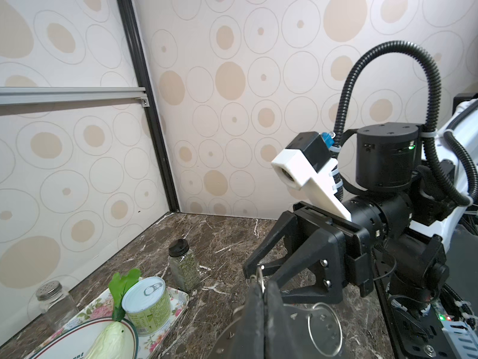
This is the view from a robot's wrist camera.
I'd like the distance from the camera to the herb jar near (183,263). Report lengths in m. Number only. 0.439
Whats the length of the herb jar near (183,263)
Report lengths in m. Number only. 0.113
